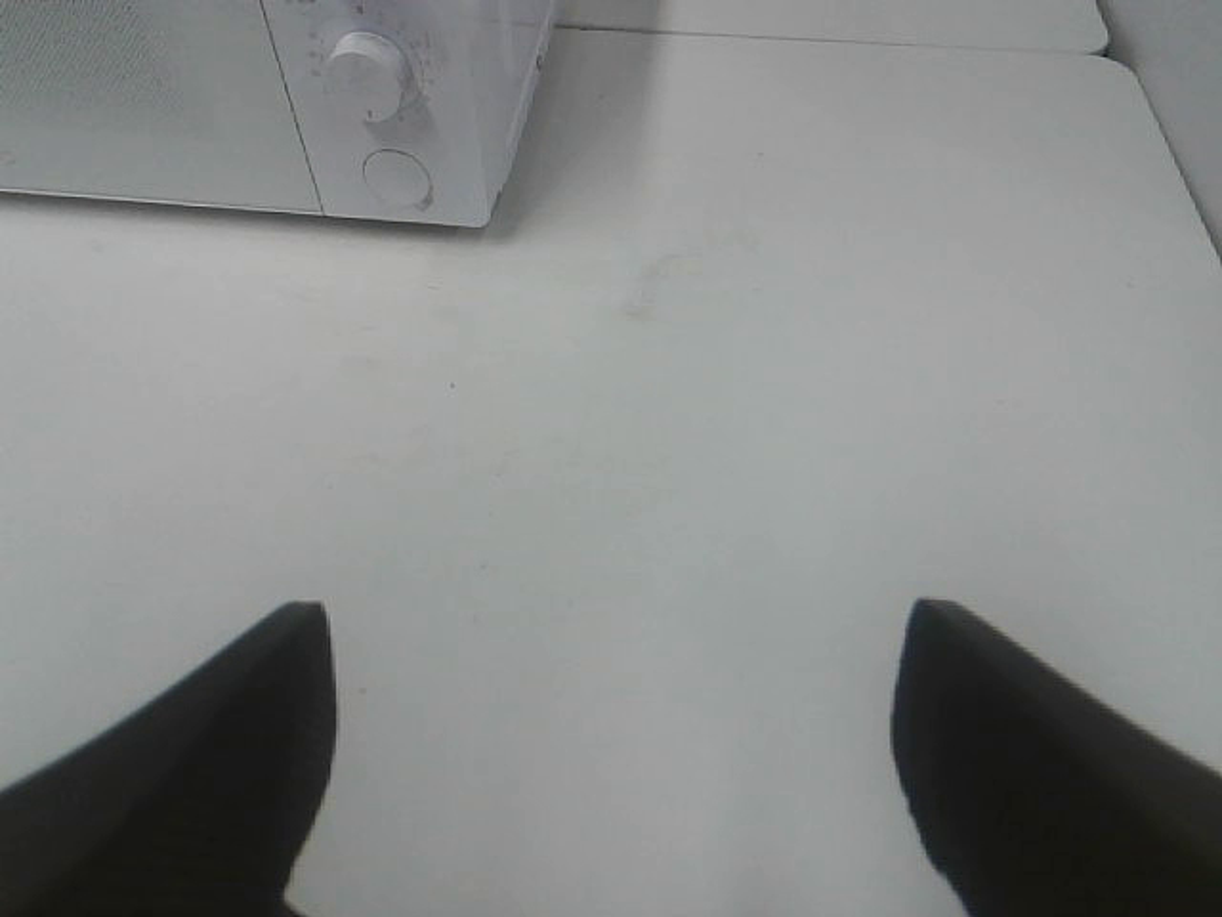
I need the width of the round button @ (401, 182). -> 35 millimeters.
